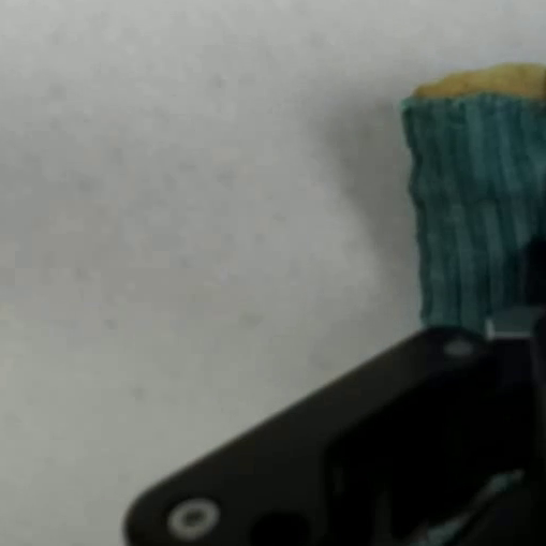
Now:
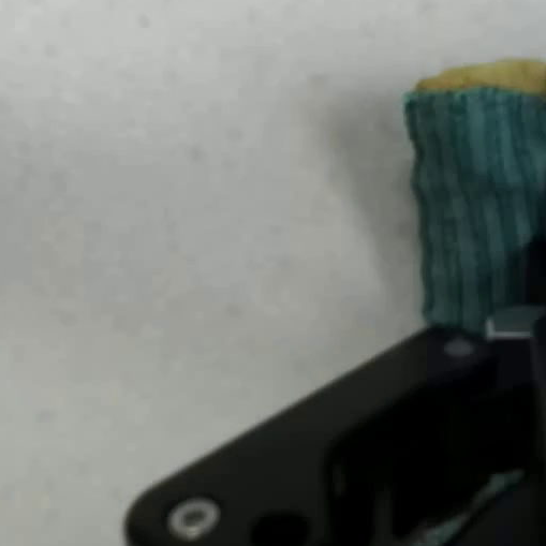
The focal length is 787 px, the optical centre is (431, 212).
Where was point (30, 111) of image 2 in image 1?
out of view
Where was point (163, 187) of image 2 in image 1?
[113, 427]
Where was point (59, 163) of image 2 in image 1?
[12, 409]
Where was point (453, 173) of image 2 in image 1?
moved
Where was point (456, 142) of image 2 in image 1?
moved
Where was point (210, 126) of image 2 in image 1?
[153, 368]
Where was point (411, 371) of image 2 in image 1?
on the gripper
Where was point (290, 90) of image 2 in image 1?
[225, 332]
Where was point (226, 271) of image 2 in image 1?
hidden
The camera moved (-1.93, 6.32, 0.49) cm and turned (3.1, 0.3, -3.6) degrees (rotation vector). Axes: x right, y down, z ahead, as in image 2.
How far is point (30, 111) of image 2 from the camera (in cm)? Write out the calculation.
Same point in image 1: out of view, so can't triangulate
Estimated depth ≈ 18.2 cm
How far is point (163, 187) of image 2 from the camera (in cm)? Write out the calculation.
Same point in image 1: (113, 427)
Lens distortion: small
With the camera's turn undone = (113, 427) rotated by (-3.1, -0.3, 3.6) degrees = (89, 453)
Shift in y = 453 - 187 = 266 px
Pixels from centre = 453 - 212 = 241 px
Depth = (focal length · move down - pixels from centre · move ahead) / shift = (787 · 6.32 - 241 · 0.49) / 266 = (4973.84 - 118.09) / 266 = 4855.75 / 266 = 18.3 cm
